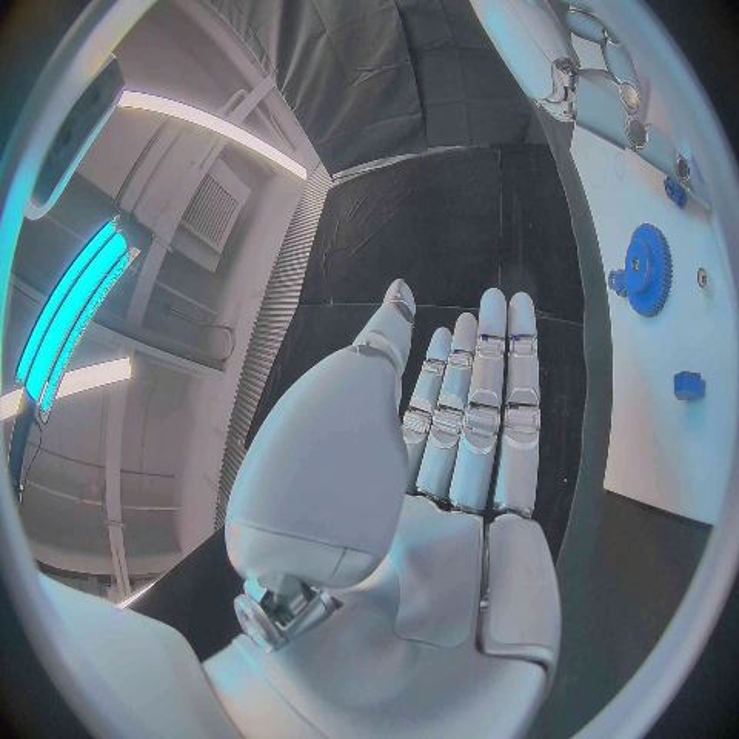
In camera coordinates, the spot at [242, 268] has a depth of 147 centimetres.
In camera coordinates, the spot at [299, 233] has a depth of 129 centimetres.
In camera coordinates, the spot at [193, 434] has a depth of 120 centimetres.
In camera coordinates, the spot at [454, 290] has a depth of 69 centimetres.
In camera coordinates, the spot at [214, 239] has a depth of 131 centimetres.
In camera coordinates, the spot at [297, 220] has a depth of 135 centimetres.
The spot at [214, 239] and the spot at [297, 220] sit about 76 centimetres from each other.
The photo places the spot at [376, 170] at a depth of 105 centimetres.
